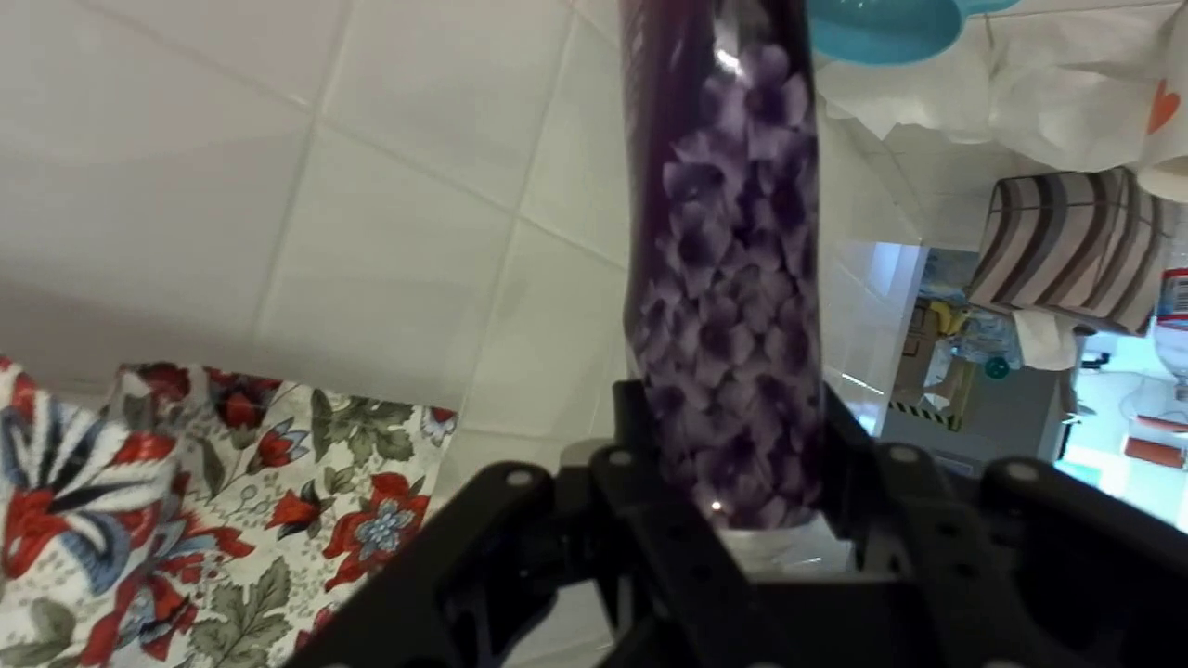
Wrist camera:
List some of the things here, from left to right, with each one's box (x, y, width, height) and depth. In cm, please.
- floral cloth: [0, 357, 456, 311], 21.0 cm
- white paper towel: [816, 6, 360, 166], 43.9 cm
- striped fabric bag: [969, 168, 205, 167], 58.3 cm

